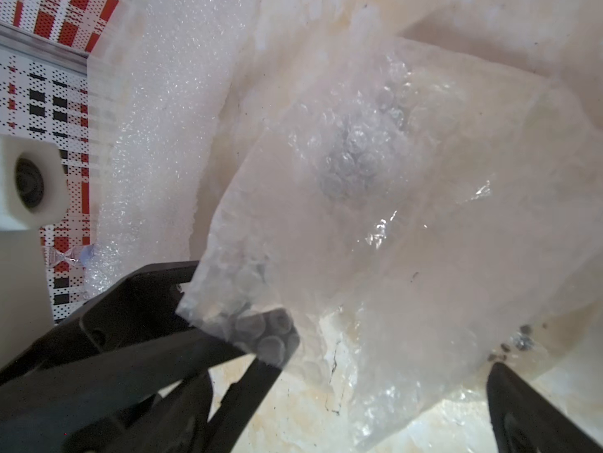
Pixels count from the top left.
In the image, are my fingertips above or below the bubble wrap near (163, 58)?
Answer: Below.
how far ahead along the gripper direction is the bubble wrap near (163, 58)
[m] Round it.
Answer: Approximately 0.36 meters.
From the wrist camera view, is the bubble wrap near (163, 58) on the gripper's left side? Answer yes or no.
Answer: Yes.
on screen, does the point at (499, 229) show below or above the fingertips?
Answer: Above.
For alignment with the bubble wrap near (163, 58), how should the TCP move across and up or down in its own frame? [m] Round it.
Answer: Left by 0.24 meters; up by 0.11 meters.
